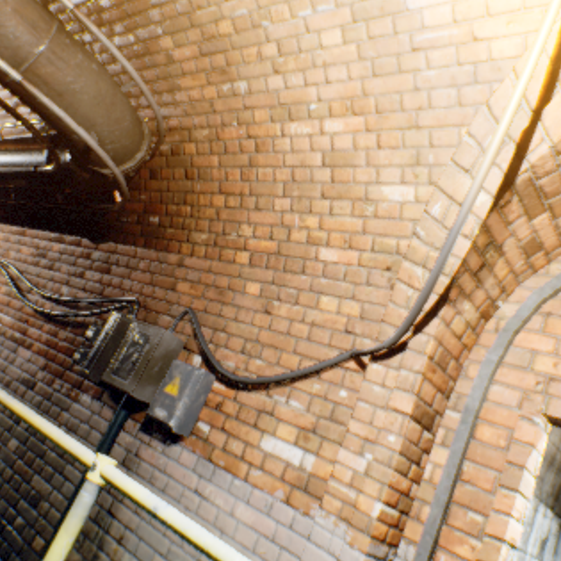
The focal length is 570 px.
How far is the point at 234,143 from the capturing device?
3.79 m

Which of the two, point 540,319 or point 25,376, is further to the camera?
point 25,376

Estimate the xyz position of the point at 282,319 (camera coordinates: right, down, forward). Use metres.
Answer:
(0.01, 0.23, 3.47)

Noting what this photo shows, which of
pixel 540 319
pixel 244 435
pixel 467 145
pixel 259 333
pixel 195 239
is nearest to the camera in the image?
pixel 467 145

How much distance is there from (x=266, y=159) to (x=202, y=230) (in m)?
0.80

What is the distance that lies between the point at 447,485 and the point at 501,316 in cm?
87

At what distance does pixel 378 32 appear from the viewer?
110 inches

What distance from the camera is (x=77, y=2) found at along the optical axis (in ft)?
13.8

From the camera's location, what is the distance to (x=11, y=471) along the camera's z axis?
449cm

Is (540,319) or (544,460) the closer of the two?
(540,319)

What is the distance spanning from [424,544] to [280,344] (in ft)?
4.30

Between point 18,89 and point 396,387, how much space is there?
2486 mm

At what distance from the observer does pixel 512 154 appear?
94.9 inches

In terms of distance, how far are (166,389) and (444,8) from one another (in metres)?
2.65

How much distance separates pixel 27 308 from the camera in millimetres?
5563

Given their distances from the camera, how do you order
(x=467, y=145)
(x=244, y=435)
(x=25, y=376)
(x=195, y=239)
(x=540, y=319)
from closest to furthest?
(x=467, y=145) → (x=540, y=319) → (x=244, y=435) → (x=195, y=239) → (x=25, y=376)

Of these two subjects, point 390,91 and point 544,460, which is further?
point 544,460

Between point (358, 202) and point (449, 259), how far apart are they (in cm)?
72

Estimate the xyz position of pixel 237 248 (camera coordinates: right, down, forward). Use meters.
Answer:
(-0.29, -0.23, 3.84)

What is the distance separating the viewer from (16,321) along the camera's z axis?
220 inches

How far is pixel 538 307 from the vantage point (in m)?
2.82

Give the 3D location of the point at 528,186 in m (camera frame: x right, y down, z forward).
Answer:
(1.08, -0.42, 2.46)

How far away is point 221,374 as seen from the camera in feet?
11.6
